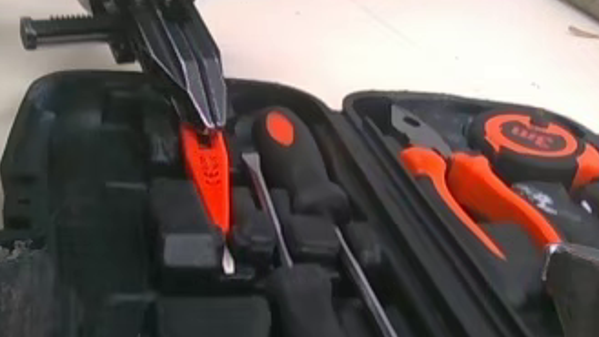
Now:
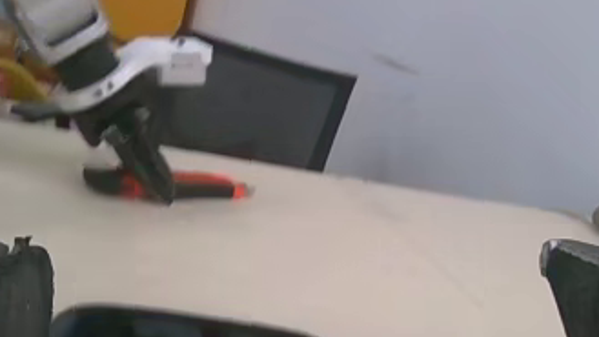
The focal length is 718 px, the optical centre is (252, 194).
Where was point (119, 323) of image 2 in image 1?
[96, 91]
